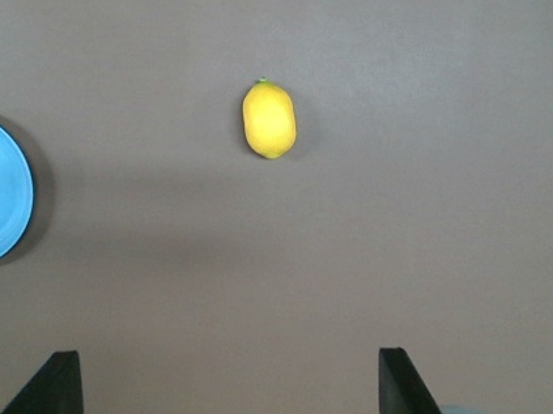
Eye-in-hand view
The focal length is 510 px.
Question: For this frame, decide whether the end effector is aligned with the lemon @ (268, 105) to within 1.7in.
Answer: no

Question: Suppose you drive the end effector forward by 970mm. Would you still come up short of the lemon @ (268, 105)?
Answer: no

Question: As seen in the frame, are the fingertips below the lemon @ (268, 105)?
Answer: yes

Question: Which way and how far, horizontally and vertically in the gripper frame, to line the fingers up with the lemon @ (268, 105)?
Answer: right by 0.8in, up by 3.4in

